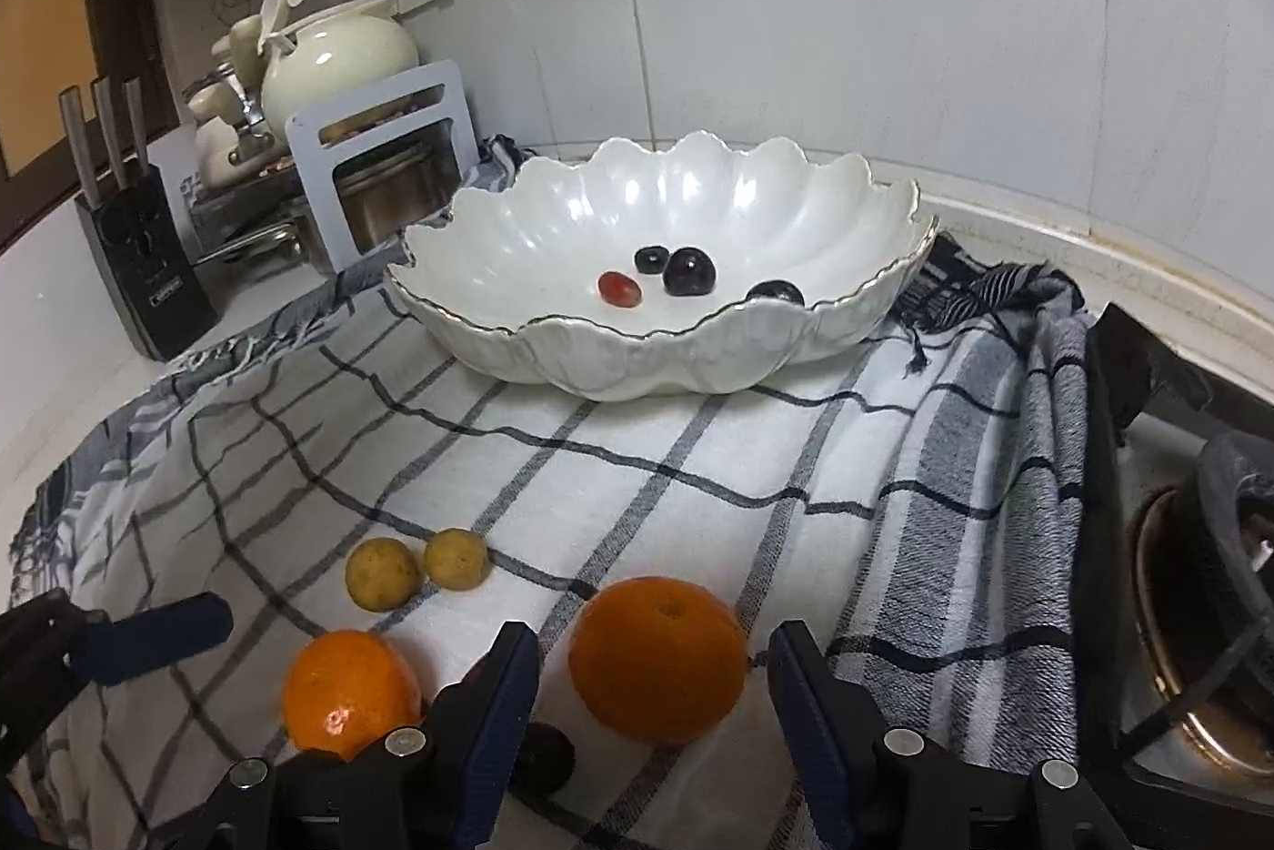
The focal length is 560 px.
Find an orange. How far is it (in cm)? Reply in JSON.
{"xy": [657, 651], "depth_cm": 12.9}
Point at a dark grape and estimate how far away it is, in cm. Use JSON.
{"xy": [687, 273], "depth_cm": 28.6}
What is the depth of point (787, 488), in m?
0.194
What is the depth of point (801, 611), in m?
0.164
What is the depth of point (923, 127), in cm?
28.5
